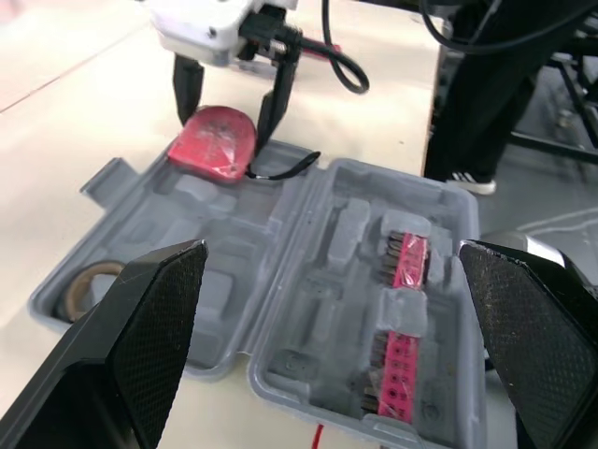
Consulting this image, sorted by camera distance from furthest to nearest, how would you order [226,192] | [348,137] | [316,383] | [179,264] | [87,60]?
1. [87,60]
2. [348,137]
3. [226,192]
4. [316,383]
5. [179,264]

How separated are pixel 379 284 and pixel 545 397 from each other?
7.04 inches

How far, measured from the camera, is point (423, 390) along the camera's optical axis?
20.4 cm

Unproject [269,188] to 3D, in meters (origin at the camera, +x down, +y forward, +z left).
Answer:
(-0.028, 0.297, 0.022)

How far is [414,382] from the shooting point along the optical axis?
0.641 feet

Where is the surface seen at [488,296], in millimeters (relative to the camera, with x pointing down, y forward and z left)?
(18, 88, -46)

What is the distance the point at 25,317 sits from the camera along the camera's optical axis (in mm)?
210

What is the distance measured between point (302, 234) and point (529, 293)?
0.613 feet

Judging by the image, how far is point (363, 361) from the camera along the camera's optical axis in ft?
0.688

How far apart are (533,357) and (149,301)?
7.3cm

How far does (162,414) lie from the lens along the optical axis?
72 mm

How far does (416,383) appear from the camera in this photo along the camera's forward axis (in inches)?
8.04

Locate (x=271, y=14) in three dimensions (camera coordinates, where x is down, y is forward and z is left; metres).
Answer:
(-0.132, 0.232, 0.016)

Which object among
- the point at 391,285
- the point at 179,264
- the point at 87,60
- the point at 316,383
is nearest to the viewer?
the point at 179,264

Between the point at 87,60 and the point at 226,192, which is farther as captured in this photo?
the point at 87,60

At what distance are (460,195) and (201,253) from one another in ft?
0.835

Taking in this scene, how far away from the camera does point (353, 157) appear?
13.70 inches

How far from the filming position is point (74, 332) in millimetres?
60

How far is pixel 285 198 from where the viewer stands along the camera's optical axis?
28.3 centimetres

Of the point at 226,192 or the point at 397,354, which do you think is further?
the point at 226,192

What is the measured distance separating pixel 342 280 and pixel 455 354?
0.082 m

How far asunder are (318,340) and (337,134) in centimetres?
22.3
